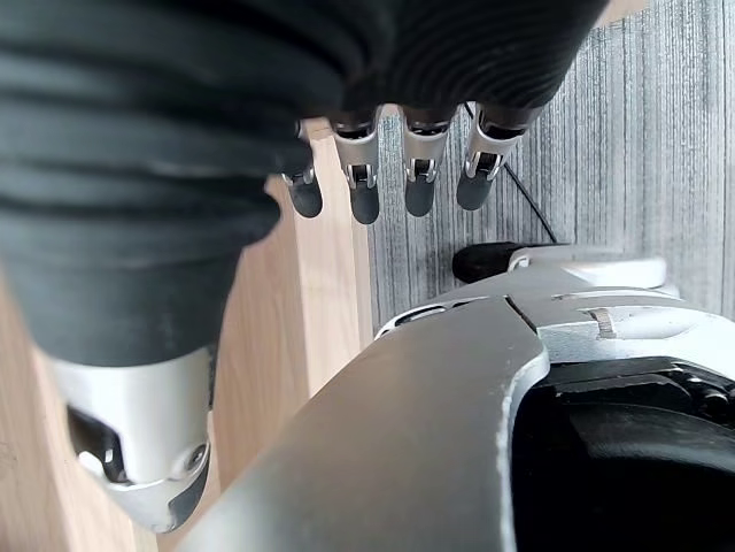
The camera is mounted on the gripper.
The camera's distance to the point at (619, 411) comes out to 8cm.
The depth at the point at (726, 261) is 50cm.
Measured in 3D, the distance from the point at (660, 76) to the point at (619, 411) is 66cm.
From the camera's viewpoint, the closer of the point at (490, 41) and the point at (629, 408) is the point at (490, 41).
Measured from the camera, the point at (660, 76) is 50cm away.
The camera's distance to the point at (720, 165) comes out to 49cm.
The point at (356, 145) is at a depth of 13cm.
